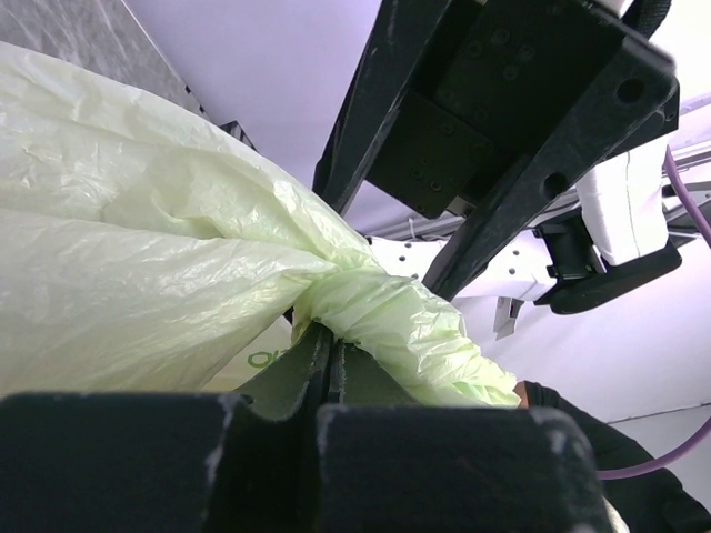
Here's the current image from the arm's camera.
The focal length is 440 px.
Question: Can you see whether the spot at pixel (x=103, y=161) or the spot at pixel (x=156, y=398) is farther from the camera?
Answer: As for the spot at pixel (x=103, y=161) and the spot at pixel (x=156, y=398), the farther away is the spot at pixel (x=103, y=161).

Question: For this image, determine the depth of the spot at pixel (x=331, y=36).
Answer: The spot at pixel (x=331, y=36) has a depth from the camera of 530 millimeters.

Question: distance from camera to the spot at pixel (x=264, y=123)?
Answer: The spot at pixel (x=264, y=123) sits 623 millimeters from the camera.

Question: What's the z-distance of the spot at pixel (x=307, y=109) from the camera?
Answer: The spot at pixel (x=307, y=109) appears at a camera distance of 609 millimeters.

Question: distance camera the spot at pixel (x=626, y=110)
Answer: From the viewpoint of this photo, the spot at pixel (x=626, y=110) is 123 millimeters away.

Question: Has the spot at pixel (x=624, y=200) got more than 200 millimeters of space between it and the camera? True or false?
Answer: true

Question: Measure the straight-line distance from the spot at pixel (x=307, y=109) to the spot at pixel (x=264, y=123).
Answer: As the crow flies, the spot at pixel (x=307, y=109) to the spot at pixel (x=264, y=123) is 65 millimeters.

